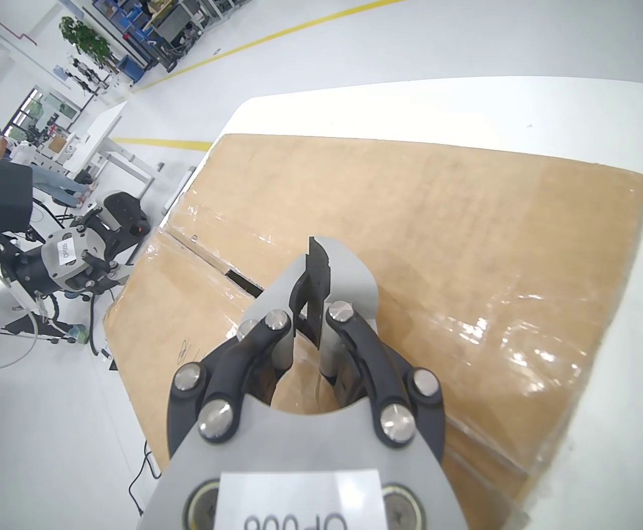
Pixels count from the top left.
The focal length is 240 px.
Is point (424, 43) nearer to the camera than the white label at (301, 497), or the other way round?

It looks like the white label at (301, 497) is nearer.

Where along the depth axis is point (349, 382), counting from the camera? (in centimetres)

7.9 centimetres.

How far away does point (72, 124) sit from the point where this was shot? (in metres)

4.284 metres.

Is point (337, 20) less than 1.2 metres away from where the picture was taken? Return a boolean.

false

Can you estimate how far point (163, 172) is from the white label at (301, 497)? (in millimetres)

The distance is about 2681 millimetres.

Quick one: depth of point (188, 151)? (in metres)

I'd say 2.118 metres.

